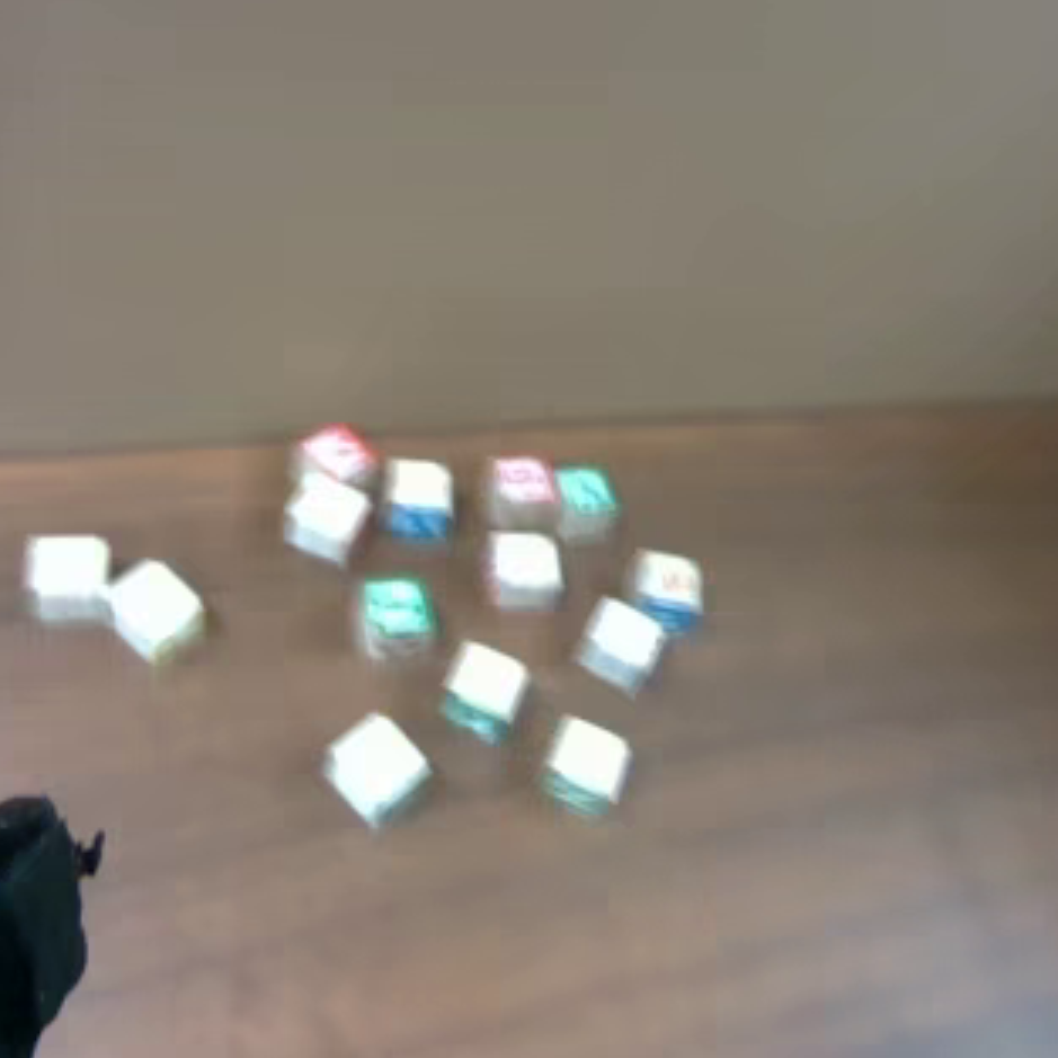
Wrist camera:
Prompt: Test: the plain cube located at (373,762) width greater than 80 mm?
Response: no

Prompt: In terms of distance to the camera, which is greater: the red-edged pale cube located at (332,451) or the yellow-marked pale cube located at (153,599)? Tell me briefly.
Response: Looks like the red-edged pale cube.

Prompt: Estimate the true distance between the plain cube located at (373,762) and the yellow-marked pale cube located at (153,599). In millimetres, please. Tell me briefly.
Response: It comes to 132 mm.

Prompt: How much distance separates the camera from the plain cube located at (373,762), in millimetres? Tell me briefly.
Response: 500 mm.

